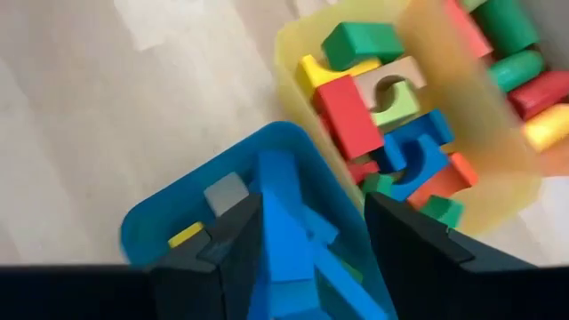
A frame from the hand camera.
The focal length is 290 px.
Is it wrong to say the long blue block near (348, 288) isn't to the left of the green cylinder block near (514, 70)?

yes

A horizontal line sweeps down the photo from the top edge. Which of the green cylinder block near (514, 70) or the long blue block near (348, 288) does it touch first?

the green cylinder block

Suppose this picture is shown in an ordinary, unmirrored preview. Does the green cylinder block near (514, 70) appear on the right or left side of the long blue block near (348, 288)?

right

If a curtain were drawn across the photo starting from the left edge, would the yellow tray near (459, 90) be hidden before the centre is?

no

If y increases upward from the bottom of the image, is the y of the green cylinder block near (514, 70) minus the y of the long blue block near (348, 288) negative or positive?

positive

